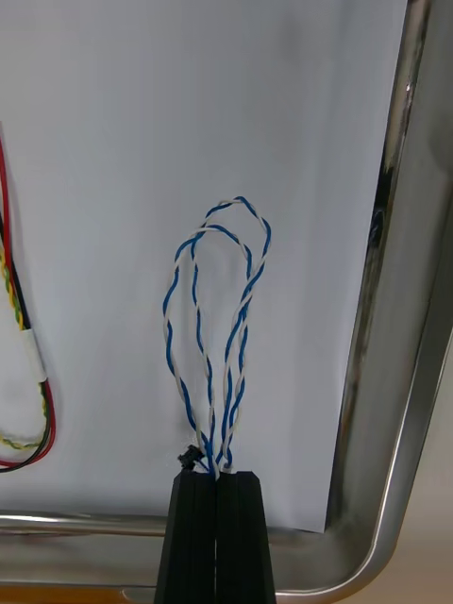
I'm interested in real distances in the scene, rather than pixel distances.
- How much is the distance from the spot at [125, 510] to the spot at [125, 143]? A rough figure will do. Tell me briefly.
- About 17 centimetres, straight-line.
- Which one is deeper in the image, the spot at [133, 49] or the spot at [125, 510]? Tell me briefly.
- The spot at [125, 510] is further away.
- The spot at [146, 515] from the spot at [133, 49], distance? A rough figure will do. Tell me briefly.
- Around 20 centimetres.
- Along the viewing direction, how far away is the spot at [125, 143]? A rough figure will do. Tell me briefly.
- The spot at [125, 143] sits about 14 centimetres away.
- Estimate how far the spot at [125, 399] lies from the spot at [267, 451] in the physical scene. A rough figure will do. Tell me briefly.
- Around 7 centimetres.
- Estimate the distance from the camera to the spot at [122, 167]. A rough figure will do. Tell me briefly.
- 14 centimetres.
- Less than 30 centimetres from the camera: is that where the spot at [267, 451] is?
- Yes
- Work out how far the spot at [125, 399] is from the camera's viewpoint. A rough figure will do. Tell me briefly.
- It's roughly 17 centimetres from the lens.
